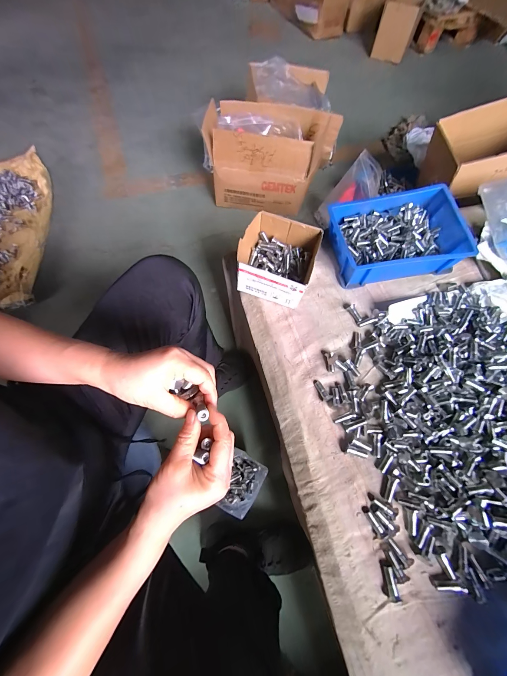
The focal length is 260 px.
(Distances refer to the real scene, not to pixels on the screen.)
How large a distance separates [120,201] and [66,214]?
220 millimetres

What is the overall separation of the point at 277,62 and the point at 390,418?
4.528ft

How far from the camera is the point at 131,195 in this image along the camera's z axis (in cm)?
112.3

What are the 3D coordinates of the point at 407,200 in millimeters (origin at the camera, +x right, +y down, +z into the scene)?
(331, -295, 550)

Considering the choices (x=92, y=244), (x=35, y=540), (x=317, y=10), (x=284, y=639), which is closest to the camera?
(x=35, y=540)

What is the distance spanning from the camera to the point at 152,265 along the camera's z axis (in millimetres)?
411

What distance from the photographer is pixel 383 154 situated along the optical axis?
1.287 meters

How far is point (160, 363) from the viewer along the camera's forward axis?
0.256 m

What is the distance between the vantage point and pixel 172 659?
1.308 feet

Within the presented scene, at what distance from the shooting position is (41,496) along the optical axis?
207mm

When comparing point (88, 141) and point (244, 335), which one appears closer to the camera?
point (244, 335)

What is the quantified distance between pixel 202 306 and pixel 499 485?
53.3 centimetres

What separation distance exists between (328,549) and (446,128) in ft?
3.685

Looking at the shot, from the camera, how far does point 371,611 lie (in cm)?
33.5

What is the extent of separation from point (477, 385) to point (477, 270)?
1.014 feet

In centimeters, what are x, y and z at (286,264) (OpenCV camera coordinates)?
(6.7, -15.1, 52.6)

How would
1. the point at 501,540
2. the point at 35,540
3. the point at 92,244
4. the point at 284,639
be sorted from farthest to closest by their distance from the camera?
the point at 92,244, the point at 284,639, the point at 501,540, the point at 35,540

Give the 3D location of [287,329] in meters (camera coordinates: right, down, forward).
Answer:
(0.066, -0.016, 0.498)

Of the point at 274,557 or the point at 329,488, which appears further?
the point at 274,557

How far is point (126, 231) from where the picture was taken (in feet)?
3.345

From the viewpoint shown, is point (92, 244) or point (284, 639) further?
point (92, 244)

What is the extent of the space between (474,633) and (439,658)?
0.194 ft

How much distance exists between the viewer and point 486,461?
395 mm
